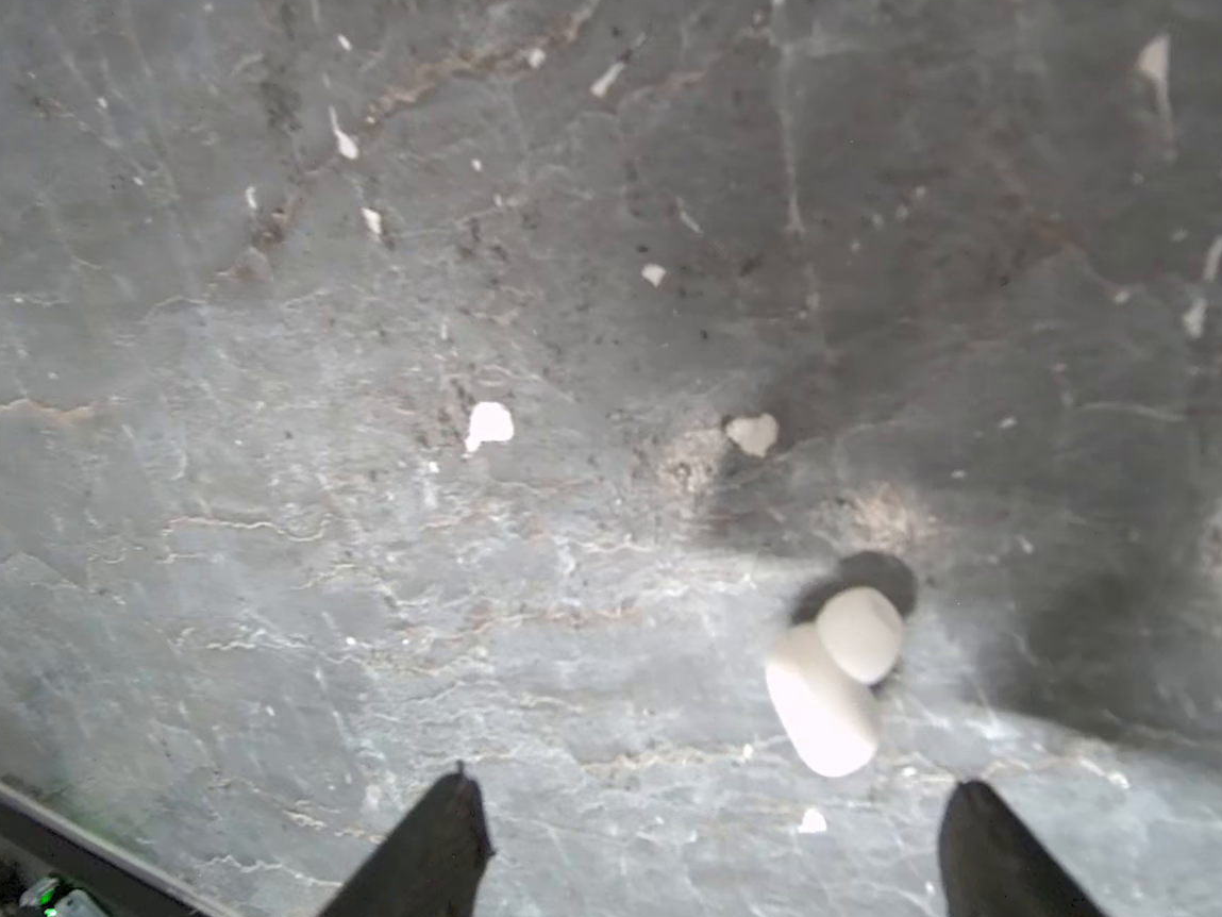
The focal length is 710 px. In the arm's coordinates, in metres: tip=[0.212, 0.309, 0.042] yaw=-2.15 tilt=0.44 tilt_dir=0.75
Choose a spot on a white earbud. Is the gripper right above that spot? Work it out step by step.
White earbud: at (831, 682)
Where the gripper would land: (770, 685)
Offset right in the picture ~ 0.009 m
Offset up in the picture ~ 0.004 m
Picture right, in the arm's axes = (cos(yaw), sin(yaw)) = (cos(-2.15), sin(-2.15)) = (-0.547, -0.837)
Picture up, in the arm's axes = (-sin(yaw), cos(yaw)) = (0.837, -0.547)
Move = offset right * picture right + offset up * picture up = 0.009 * (-0.547, -0.837) + 0.004 * (0.837, -0.547) = (-0.002, -0.010) m
Target = tip + move = (0.212, 0.309) + (-0.002, -0.010) = (0.210, 0.299) m
Length of the move = sqrt((-0.002)**2 + (-0.010)**2) = 0.010 m
Lined up (within 0.02 m)? 0.010 < 0.02, so yes
